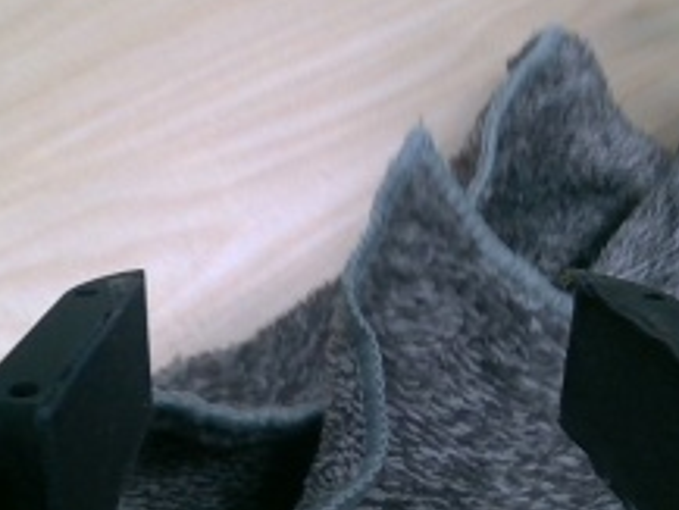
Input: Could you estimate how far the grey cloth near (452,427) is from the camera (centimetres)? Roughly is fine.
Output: 17 centimetres
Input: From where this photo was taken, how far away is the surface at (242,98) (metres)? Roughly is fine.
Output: 0.24 metres
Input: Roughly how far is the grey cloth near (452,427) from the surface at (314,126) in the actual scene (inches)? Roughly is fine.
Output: 5 inches
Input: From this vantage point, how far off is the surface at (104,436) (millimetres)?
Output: 81 millimetres
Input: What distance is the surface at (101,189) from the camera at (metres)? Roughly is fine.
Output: 0.21 metres
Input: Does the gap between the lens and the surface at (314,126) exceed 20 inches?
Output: no
